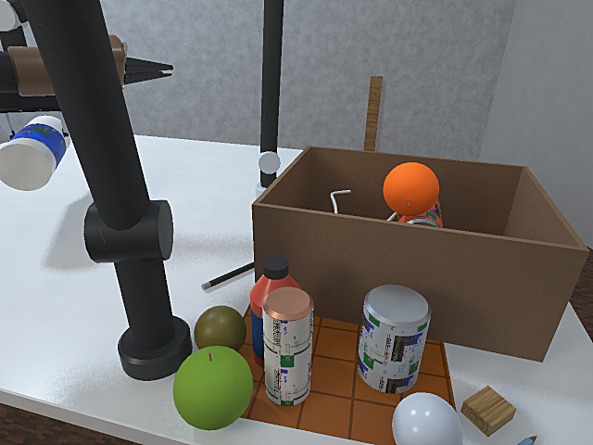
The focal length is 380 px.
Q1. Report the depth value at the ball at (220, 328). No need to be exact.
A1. The camera's distance to the ball at (220, 328) comes out to 47 centimetres.

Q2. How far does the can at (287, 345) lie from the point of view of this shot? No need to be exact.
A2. The estimated depth of the can at (287, 345) from the camera is 39 centimetres.

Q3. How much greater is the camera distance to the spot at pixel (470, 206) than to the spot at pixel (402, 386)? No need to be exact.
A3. Taking the spot at pixel (402, 386) as the reference, the spot at pixel (470, 206) is farther away by 28 centimetres.

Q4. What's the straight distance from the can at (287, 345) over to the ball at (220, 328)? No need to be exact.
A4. The distance from the can at (287, 345) to the ball at (220, 328) is 11 centimetres.

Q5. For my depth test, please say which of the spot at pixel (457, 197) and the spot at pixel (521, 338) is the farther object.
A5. Out of the spot at pixel (457, 197) and the spot at pixel (521, 338), the one further from the camera is the spot at pixel (457, 197).

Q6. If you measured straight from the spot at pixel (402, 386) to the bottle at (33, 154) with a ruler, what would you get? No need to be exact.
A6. The segment joining the spot at pixel (402, 386) and the bottle at (33, 154) has a length of 71 centimetres.

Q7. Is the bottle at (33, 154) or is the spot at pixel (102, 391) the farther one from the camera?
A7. Seen from the camera, of the bottle at (33, 154) and the spot at pixel (102, 391) the further one is the bottle at (33, 154).

